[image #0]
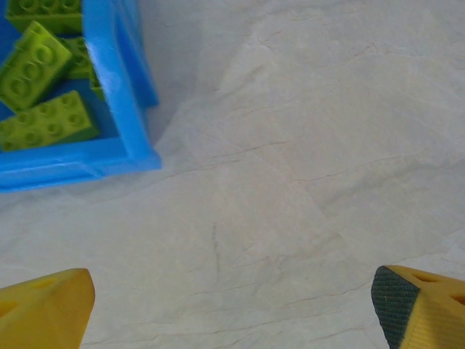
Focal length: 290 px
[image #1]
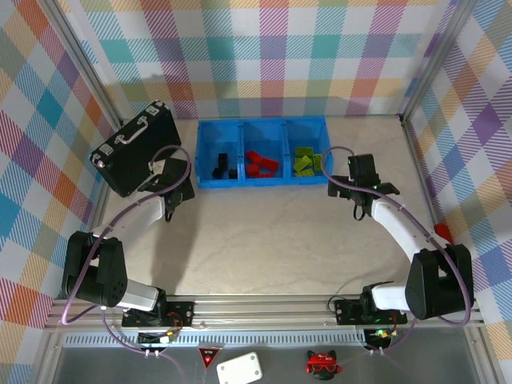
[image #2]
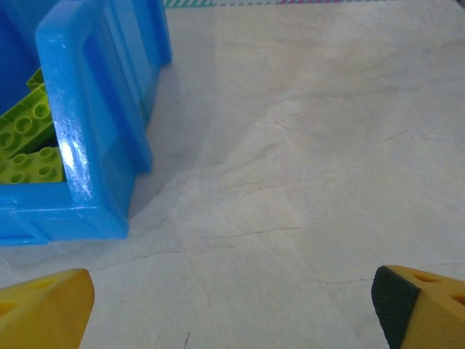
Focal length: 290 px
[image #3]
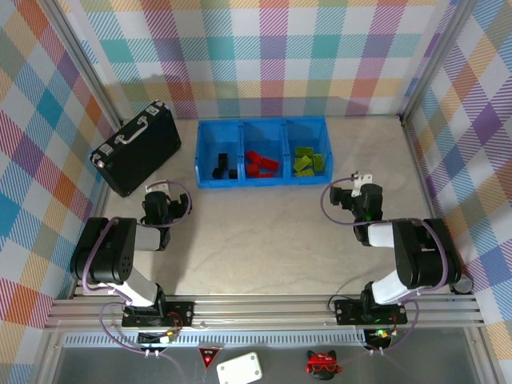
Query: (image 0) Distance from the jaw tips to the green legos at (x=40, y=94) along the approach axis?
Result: 15.2 cm
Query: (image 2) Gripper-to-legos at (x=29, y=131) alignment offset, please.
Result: left 14.3 cm, up 1.3 cm
